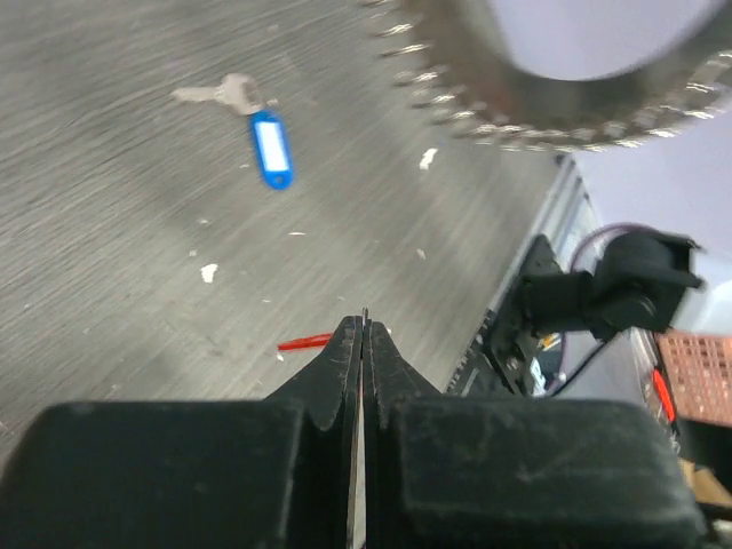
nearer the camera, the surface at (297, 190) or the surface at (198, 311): the surface at (198, 311)
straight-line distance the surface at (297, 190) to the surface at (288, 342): 96 mm
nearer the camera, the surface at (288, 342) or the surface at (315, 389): the surface at (315, 389)
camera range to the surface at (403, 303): 342 mm
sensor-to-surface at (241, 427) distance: 33 mm
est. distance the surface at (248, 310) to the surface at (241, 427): 223 mm
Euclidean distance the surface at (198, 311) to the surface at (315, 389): 162 mm
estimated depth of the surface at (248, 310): 249 mm
